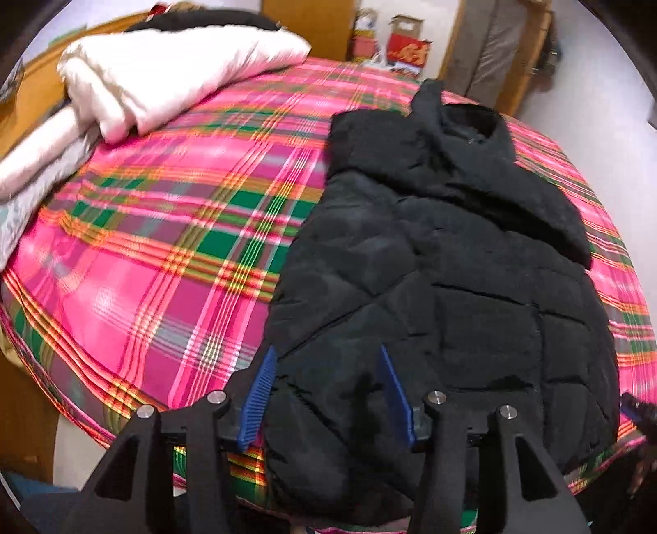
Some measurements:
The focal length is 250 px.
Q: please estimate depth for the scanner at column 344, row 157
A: not visible
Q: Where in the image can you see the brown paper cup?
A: no brown paper cup in this image
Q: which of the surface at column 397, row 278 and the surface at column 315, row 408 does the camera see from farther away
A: the surface at column 397, row 278
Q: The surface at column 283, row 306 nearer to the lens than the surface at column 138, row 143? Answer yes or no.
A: yes
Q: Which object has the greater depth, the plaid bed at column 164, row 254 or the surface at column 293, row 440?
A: the plaid bed at column 164, row 254
